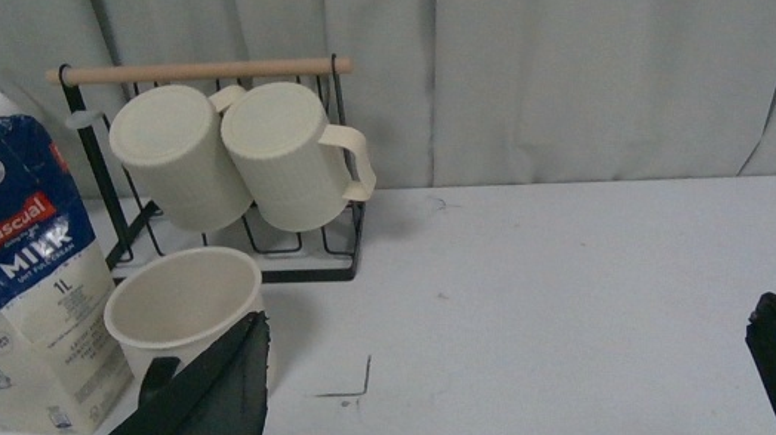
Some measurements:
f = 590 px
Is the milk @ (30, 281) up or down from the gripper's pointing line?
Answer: Down.
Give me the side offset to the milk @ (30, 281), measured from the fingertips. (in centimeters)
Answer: 24.0 cm left.
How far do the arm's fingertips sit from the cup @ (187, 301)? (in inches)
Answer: Roughly 14.9 in.
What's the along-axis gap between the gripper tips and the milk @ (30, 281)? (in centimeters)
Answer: Roughly 18.2 cm.
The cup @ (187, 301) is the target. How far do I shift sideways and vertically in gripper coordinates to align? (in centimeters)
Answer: 18.9 cm left, 21.5 cm down.
